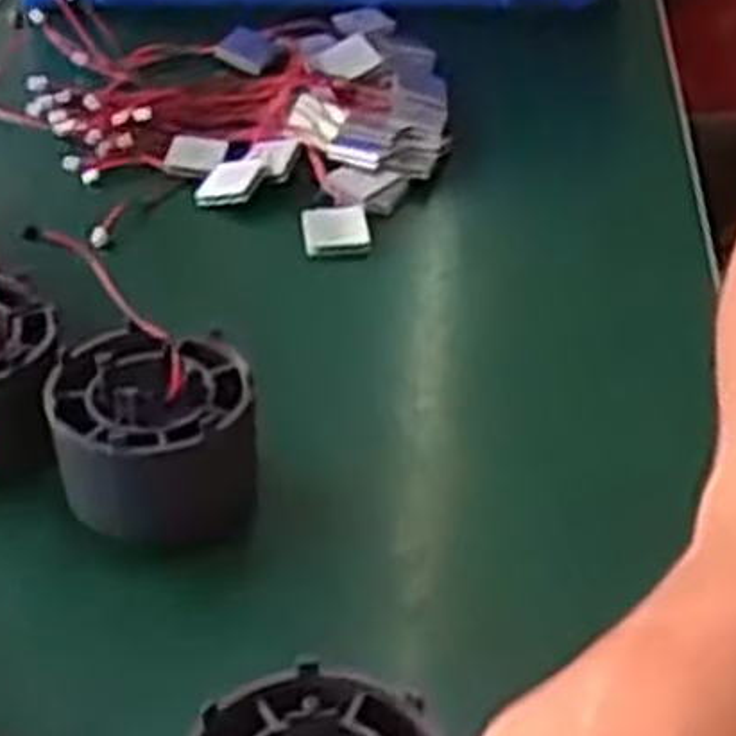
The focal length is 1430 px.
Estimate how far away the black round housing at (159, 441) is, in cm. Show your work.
Endpoints: (135, 326), (135, 545)
Physical size ~ 5.6 cm
Size in the image = 545 - 326 = 219 px
Distance = focal length * physical size / size in the image = 1430 * 5.6 / 219 = 36.6 cm
